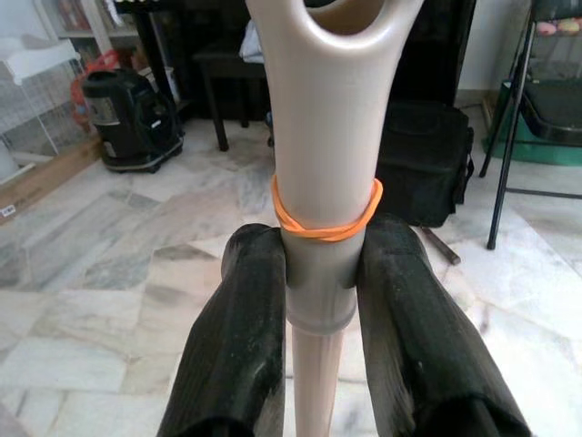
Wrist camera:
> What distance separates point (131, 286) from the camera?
1135 mm
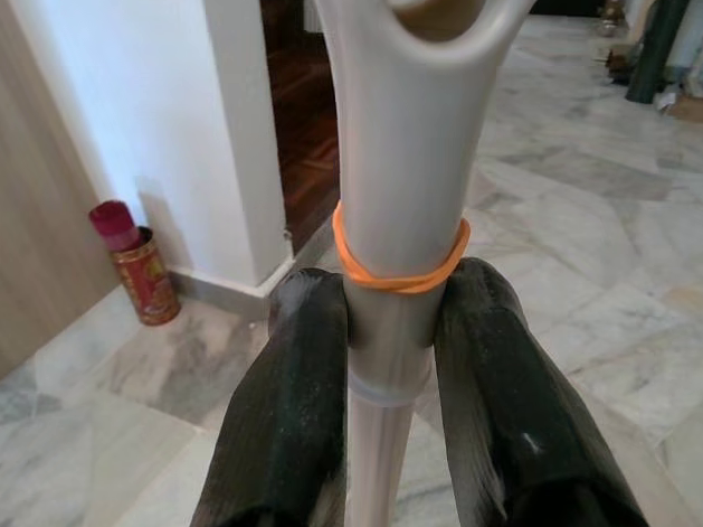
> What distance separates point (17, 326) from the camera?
1041 mm
